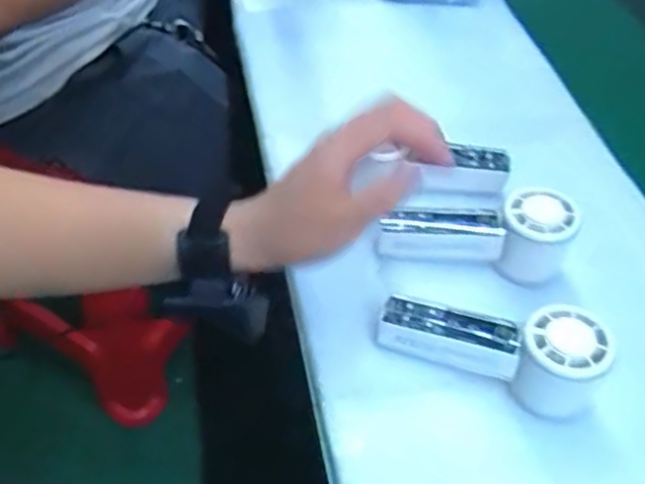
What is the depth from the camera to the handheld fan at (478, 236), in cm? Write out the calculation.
Opposite edges: (383, 218), (566, 255)
Real size across the view ≈ 15.0 cm
Apparent size = √((566 − 383)² + (255 − 218)²) = 187 px
Focal length ≈ 670 px
Distance = focal length × real size / apparent size = 670 × 15.0 / 187 = 53.7 cm
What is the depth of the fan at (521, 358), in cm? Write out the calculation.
Opposite edges: (389, 297), (597, 387)
Real size across the view ≈ 15.8 cm
Apparent size = √((597 − 389)² + (387 − 297)²) = 227 px
Distance = focal length × real size / apparent size = 670 × 15.8 / 227 = 46.6 cm
